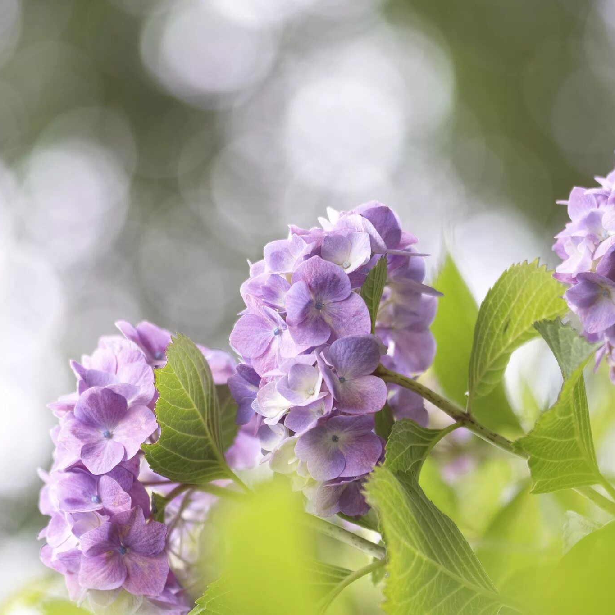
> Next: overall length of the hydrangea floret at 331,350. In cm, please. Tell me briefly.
Maybe 13.1 centimetres.
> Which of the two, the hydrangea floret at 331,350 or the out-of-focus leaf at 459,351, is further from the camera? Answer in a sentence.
The out-of-focus leaf is further away.
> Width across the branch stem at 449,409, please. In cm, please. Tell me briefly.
0.5 centimetres
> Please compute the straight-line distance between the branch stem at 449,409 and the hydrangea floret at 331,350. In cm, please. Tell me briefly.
Somewhere around 6.0 centimetres.
